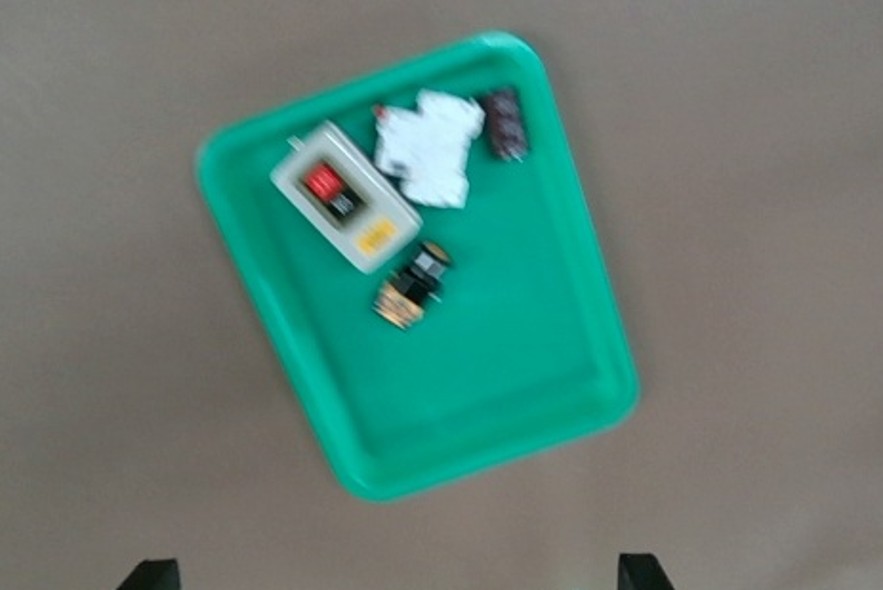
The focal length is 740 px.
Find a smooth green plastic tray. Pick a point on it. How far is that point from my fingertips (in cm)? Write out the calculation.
Where the fingertips would meet: pixel (404, 570), depth ≈ 16.4 cm
Smooth green plastic tray: pixel (517, 367), depth ≈ 62.5 cm
Ahead = object depth − fingertip depth = 62.5 − 16.4 = 46.1 cm
Right of the fingertips ≈ 6.7 cm
Down from the fingertips ≈ 0.2 cm
Distance = √(ahead² + right² + down²) = √(46.1² + 6.7² + 0.2²) = 46.6 cm
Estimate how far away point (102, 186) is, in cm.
55.7
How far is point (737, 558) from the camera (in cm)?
70.8
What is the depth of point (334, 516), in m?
0.666
